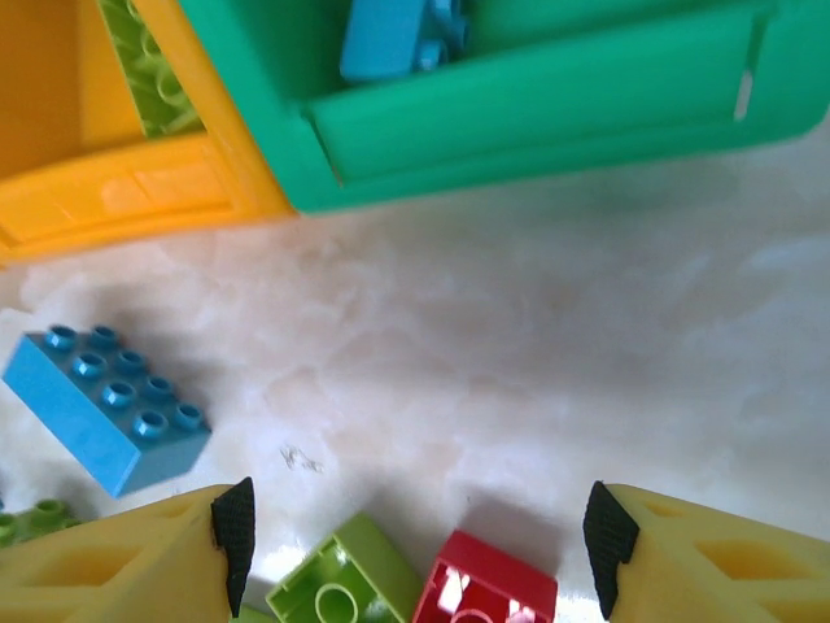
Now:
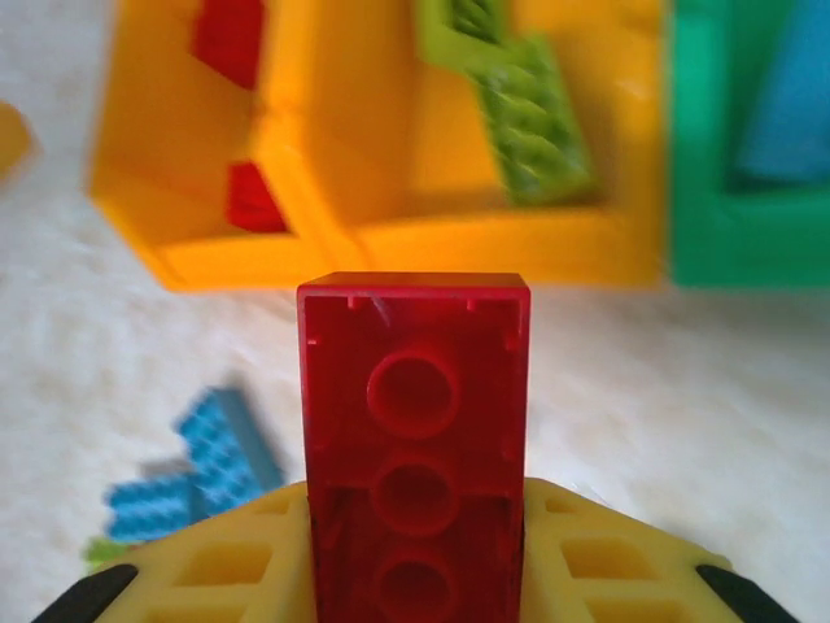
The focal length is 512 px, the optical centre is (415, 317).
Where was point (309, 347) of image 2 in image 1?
out of view
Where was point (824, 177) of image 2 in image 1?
[413, 70]
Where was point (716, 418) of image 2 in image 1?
[397, 351]
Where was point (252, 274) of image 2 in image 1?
out of view
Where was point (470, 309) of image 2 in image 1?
moved
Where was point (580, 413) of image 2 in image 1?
[275, 368]
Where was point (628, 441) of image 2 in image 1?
[321, 391]
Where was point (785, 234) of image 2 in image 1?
[373, 136]
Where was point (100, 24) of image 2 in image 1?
out of view
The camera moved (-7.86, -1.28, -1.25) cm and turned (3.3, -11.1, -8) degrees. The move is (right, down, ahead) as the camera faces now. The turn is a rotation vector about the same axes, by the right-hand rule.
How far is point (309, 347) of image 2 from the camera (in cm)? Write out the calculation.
Match in image 1: out of view, so can't triangulate
Depth: about 7.7 cm
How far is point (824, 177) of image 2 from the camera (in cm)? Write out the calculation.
Match in image 1: (413, 70)
Lens distortion: small
Corrected for the turn = (413, 70) rotated by (-3.3, 11.1, 8) degrees = (545, 109)
Shift in x = 545 - 824 = -279 px
Pixels from centre = 545 - 415 = 130 px
Depth = (focal length * move right - pixels from centre * move ahead) / shift = (512 * (-7.86) - 130 * (-1.25)) / (-279) = (-4024.32 - (-162.5)) / (-279) = -3861.82 / (-279) = 13.8 cm
